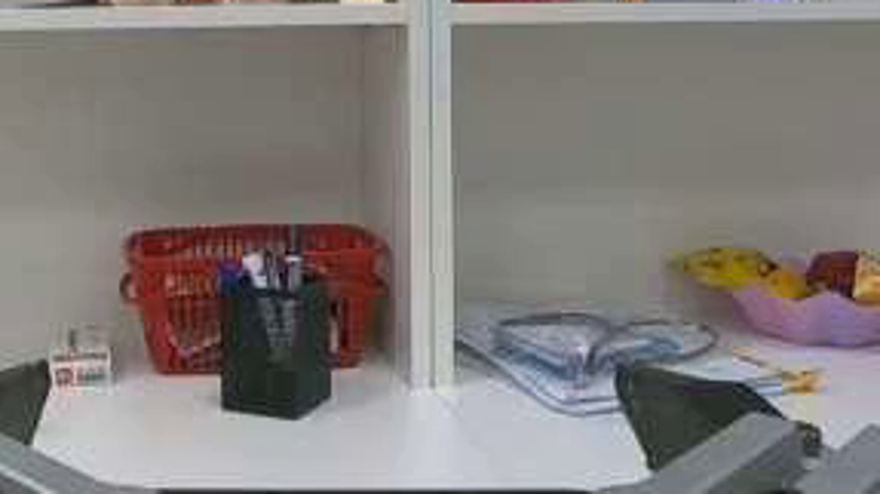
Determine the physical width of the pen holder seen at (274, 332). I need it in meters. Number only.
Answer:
0.085
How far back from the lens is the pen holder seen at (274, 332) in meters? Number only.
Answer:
0.977
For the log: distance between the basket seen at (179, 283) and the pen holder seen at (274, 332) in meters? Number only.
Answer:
0.132
